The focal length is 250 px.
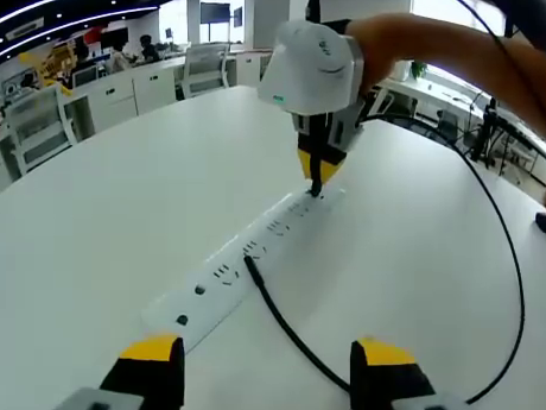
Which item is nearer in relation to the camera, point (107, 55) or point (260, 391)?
point (260, 391)

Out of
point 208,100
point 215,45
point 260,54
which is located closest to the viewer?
point 208,100

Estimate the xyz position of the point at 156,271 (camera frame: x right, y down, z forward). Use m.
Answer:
(-0.119, 0.067, 0.231)

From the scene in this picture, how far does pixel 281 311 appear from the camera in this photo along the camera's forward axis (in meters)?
0.21

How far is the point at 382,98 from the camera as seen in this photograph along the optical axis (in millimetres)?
1763

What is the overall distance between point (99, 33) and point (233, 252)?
5.23 metres

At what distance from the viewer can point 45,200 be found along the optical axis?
0.32 m

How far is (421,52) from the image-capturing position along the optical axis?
182 mm

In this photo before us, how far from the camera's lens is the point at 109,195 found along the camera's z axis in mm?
330

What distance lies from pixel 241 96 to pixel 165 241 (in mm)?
642

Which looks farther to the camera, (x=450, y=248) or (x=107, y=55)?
(x=107, y=55)

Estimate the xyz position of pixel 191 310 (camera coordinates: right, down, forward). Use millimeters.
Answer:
(-72, 93, 201)

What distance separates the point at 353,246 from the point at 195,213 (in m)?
0.20

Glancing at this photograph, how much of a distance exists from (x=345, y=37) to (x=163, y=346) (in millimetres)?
235

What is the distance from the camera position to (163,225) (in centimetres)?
28.6

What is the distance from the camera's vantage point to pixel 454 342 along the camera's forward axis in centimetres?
17.4

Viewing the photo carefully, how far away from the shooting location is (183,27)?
4.28 meters

